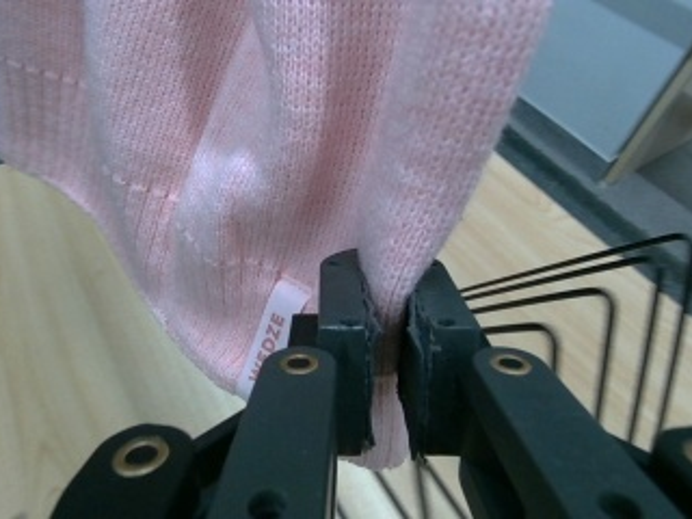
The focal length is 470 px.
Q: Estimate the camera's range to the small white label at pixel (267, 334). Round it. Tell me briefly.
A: Roughly 6 inches.
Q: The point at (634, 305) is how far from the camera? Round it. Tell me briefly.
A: Roughly 16 inches.
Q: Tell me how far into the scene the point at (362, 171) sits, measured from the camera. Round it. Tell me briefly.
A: It's about 4 inches away.
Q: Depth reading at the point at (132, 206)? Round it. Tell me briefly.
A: 6 inches, roughly.
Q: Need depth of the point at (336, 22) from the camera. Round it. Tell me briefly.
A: Close to 3 inches.
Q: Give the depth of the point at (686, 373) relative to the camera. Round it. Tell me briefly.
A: 14 inches.
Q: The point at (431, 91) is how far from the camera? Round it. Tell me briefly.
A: About 3 inches from the camera.
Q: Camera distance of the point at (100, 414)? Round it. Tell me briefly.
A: Roughly 12 inches from the viewpoint.
